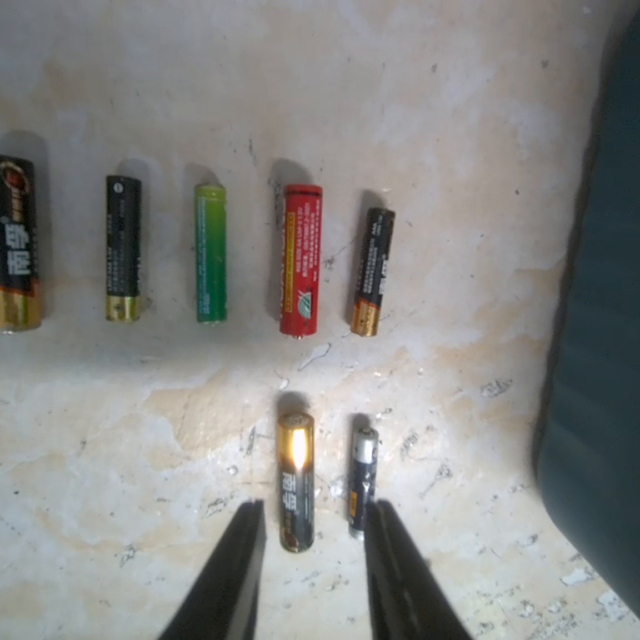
Operator: Measure the gap from the fingertips to the black-and-gold battery at pixel [295, 423]. [cm]
Robot: 4.5cm
Operator: Measure the gap from the fingertips to the slim battery at pixel [210, 196]. [cm]
Robot: 9.4cm
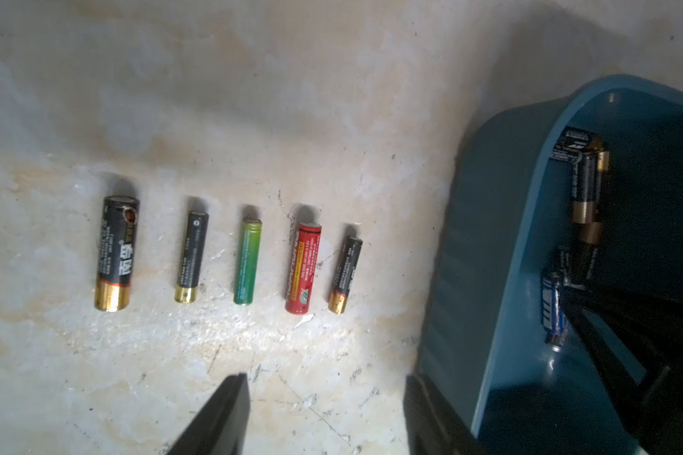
Operator: Measure the gap from the fingertips to the blue battery at pixel [552, 281]. [cm]
Robot: 22.1cm
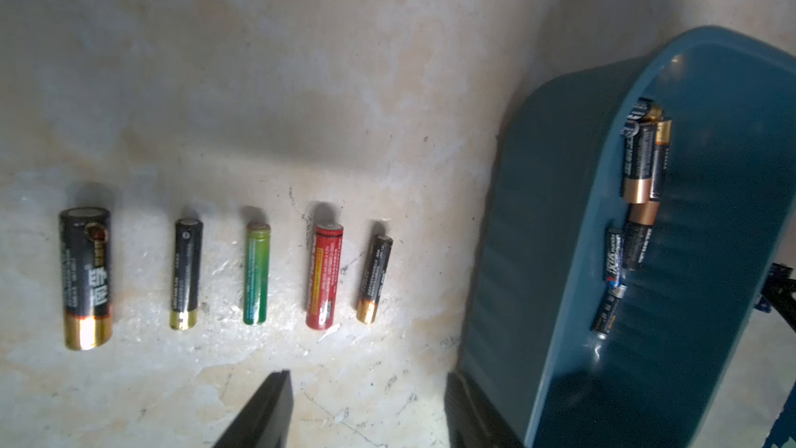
Operator: Measure the gap from the fingertips to the slim black battery at pixel [188, 226]. [cm]
Robot: 8.9cm
